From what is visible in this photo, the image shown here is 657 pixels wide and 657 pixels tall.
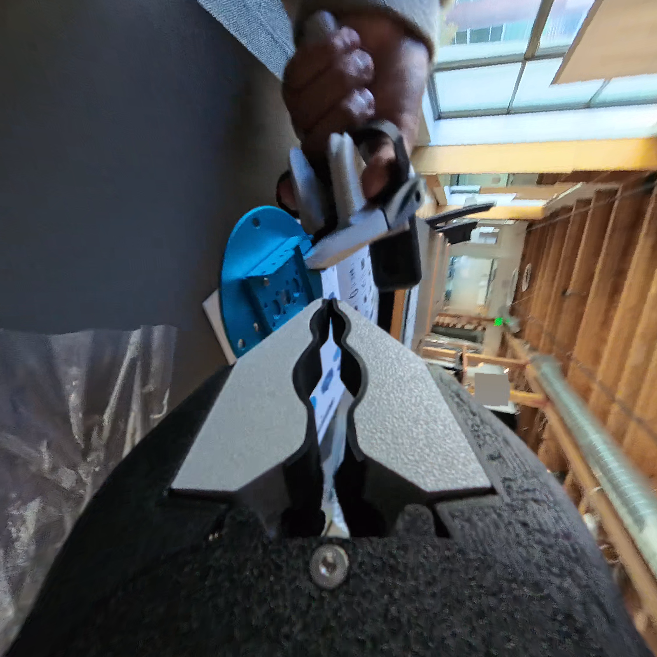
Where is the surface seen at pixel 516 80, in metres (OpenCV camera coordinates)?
(1.829, -2.403, 3.271)

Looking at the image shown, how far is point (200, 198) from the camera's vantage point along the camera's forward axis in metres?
0.197

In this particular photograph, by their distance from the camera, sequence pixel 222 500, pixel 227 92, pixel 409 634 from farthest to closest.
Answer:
1. pixel 227 92
2. pixel 222 500
3. pixel 409 634

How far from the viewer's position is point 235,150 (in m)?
0.219

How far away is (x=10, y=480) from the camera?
12.4cm

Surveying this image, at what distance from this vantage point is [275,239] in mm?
152

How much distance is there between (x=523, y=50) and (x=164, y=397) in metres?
3.940

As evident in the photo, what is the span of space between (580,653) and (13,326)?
170 mm

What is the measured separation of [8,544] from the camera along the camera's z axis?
125 mm

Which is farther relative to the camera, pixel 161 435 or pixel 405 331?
pixel 405 331

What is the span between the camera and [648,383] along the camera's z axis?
3742 mm

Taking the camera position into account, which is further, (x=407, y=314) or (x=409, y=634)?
(x=407, y=314)

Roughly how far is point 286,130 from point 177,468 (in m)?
0.276

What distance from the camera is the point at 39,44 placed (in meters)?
0.120

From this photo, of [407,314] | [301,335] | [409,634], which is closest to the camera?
[409,634]

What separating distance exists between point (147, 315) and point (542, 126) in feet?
16.379

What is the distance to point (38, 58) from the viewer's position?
0.391ft

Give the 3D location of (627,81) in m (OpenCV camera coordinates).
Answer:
(2.847, -2.335, 3.175)

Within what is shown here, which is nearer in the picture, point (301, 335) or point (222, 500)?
point (222, 500)

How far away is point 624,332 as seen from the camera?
4.668 metres

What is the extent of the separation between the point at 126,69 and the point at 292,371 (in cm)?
15.5

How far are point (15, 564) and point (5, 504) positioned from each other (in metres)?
0.026

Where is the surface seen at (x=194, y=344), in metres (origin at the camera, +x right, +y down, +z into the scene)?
(-0.082, 0.011, 0.206)
